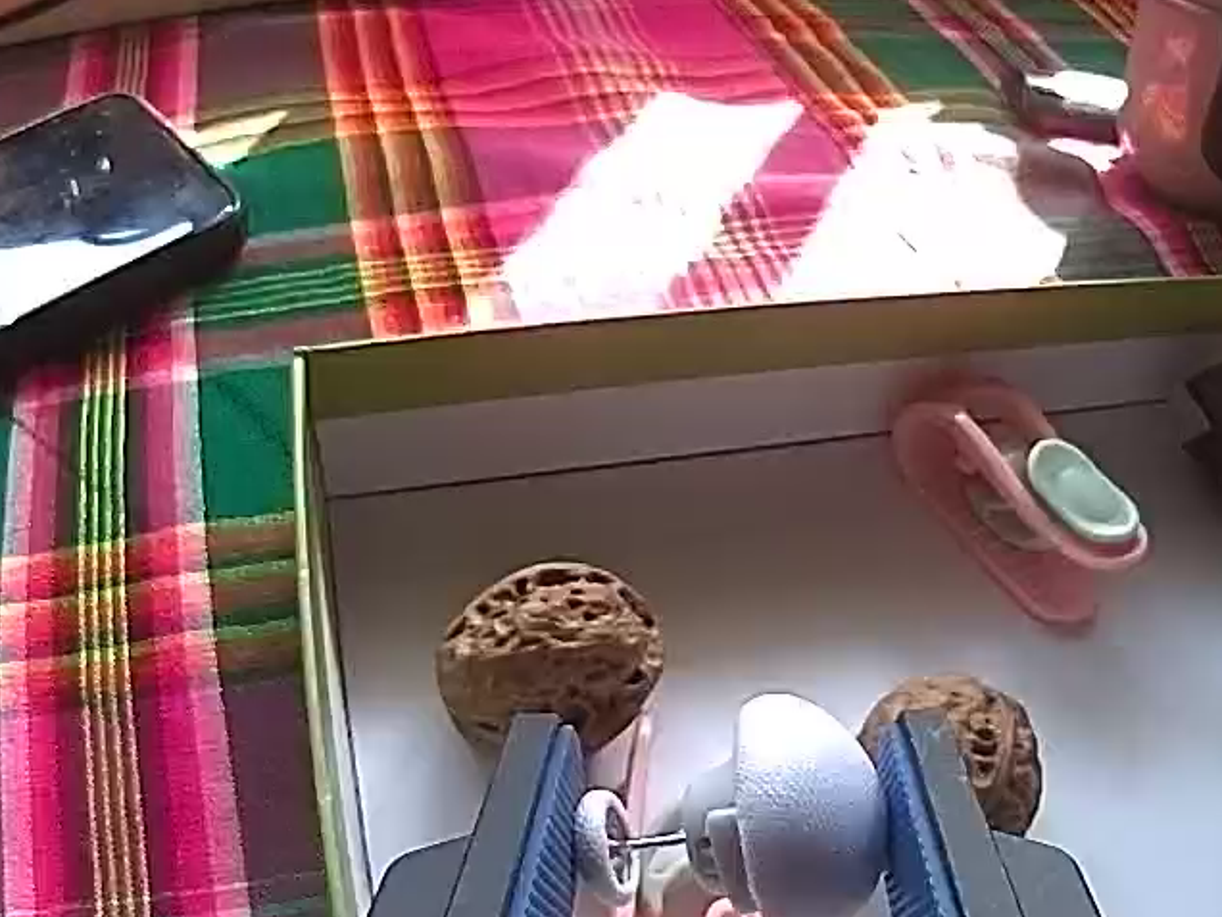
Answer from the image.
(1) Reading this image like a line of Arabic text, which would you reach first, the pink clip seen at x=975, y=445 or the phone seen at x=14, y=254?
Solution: the pink clip
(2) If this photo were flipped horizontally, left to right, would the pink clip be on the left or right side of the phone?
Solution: left
